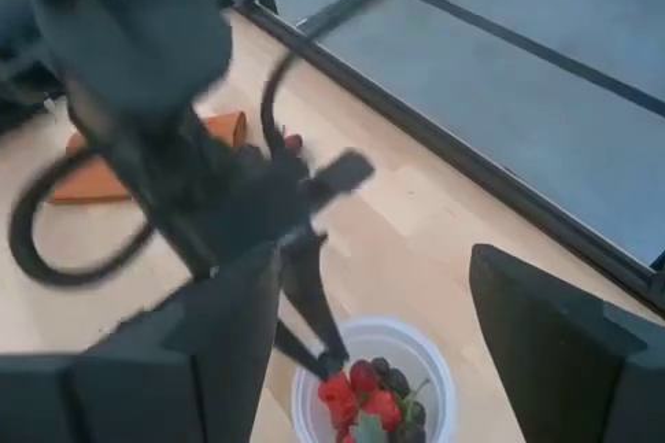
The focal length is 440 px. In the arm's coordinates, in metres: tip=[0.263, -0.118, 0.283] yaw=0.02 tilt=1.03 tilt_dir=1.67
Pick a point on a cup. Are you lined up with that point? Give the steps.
Cup: at (373, 375)
Going straight down, the gripper lands: below the image
Offset right in the image ≈ -0.018 m
Offset up in the image ≈ 0.042 m
Image right, in the arm's axes = (cos(yaw), sin(yaw)) = (cos(0.02), sin(0.02)) = (1.000, 0.020)
Image up, in the arm's axes = (-sin(yaw), cos(yaw)) = (-0.020, 1.000)
Move = offset right × image right + offset up × image up = -0.018 × (1.000, 0.020) + 0.042 × (-0.020, 1.000) = (-0.019, 0.042) m
Goal = tip + move = (0.263, -0.118) + (-0.019, 0.042) = (0.244, -0.076) m
Distance to move = √((-0.019)² + 0.042²) = 0.046 m
Lined up (within 0.02 m)? 0.046 ≥ 0.02, so no
